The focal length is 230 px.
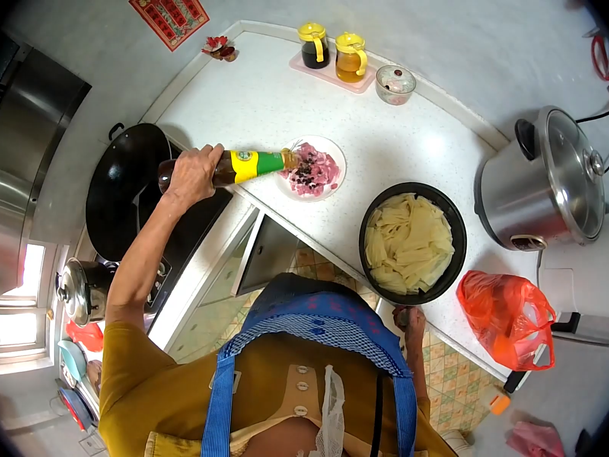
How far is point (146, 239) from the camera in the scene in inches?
11.87

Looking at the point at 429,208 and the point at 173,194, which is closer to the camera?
the point at 173,194

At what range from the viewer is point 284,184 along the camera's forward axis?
567 millimetres

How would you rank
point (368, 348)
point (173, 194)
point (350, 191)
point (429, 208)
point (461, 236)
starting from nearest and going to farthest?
point (368, 348) → point (173, 194) → point (461, 236) → point (429, 208) → point (350, 191)

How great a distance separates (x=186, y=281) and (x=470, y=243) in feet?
2.675

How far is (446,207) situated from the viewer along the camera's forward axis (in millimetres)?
424

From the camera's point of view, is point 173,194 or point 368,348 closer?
point 368,348

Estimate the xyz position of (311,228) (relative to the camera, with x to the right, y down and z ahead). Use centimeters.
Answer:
(1.6, -0.1, 55.9)

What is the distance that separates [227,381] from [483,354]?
663 millimetres

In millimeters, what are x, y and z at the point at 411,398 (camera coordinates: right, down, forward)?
(110, 174, 174)

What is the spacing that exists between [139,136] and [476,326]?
1.065 m

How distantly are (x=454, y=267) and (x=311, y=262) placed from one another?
0.981 metres

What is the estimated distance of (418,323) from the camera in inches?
16.64

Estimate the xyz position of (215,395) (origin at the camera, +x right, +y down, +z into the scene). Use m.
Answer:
(-0.083, 0.157, 0.166)

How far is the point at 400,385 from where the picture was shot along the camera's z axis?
192mm

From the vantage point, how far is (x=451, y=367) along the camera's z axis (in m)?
1.096

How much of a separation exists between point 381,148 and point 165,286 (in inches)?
30.09

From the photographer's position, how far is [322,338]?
0.740ft

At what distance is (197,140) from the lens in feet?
2.137

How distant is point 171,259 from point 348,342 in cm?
63.2

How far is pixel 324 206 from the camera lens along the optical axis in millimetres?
559

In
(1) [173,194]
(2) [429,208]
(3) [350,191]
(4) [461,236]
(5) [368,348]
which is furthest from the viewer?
(3) [350,191]

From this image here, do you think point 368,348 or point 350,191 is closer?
point 368,348
